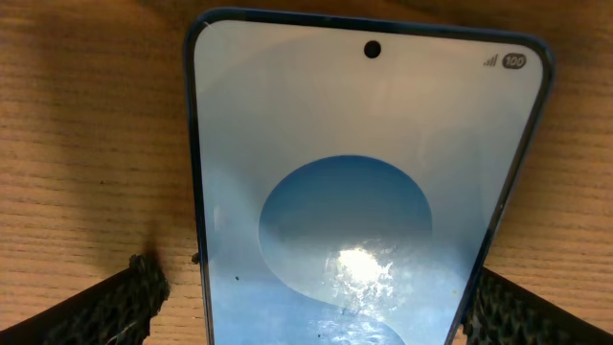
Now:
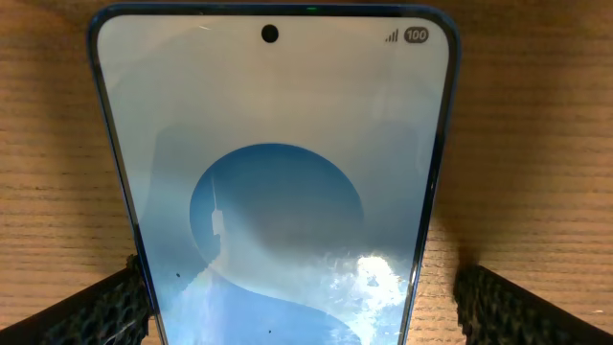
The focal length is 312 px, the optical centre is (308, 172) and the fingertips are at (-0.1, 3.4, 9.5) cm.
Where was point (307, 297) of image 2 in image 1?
[362, 304]
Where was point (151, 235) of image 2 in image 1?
[217, 235]
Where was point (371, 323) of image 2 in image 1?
[419, 330]
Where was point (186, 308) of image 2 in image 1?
[238, 309]
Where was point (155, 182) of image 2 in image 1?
[230, 184]
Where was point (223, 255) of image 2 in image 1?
[285, 260]
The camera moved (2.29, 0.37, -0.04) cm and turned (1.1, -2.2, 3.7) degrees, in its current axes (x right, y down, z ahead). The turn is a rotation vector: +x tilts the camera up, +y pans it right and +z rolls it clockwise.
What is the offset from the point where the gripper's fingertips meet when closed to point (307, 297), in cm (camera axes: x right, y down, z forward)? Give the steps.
In image 1: (362, 304)
Lens distortion: small
With the camera's turn undone = (362, 304) rotated by (-1.1, 2.2, -3.7) degrees = (384, 308)
Disparity in x = 384 - 307 = 77 px
Pixels from centre = 384 - 308 = 76 px
Depth = (focal length × move right - pixels from centre × move ahead) / disparity = (312 × 2.29 - 76 × (-0.04)) / 77 = (714.48 - (-3.04)) / 77 = 717.52 / 77 = 9.3 cm
Right of the camera = (x - centre x) × depth / focal length = (307 - 308) × 9.3 / 312 = 0.0 cm
Down from the camera = (y - centre y) × depth / focal length = (297 - 172) × 9.3 / 312 = 3.7 cm
From the fingertips = (right, down, depth) - fingertips = (0.0, 3.7, 9.3) - (-0.1, 3.4, 9.5) = (0.1, 0.3, -0.2) cm
Between the fingers? yes
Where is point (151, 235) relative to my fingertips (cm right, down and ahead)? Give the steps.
In image 1: (217, 235)
Lens distortion: small
With the camera's turn undone = (217, 235) rotated by (-1.1, 2.2, -3.7) degrees = (234, 246)
Disparity in x = 234 - 151 = 83 px
Pixels from centre = 234 - 308 = -74 px
Depth = (focal length × move right - pixels from centre × move ahead) / disparity = (312 × 2.29 - (-74) × (-0.04)) / 83 = (714.48 - 2.96) / 83 = 711.52 / 83 = 8.6 cm
Right of the camera = (x - centre x) × depth / focal length = (151 - 308) × 8.6 / 312 = -4.3 cm
Down from the camera = (y - centre y) × depth / focal length = (235 - 172) × 8.6 / 312 = 1.7 cm
From the fingertips = (right, down, depth) - fingertips = (-4.3, 1.7, 8.6) - (-0.1, 3.4, 9.5) = (-4.2, -1.7, -0.9) cm
Between the fingers? no
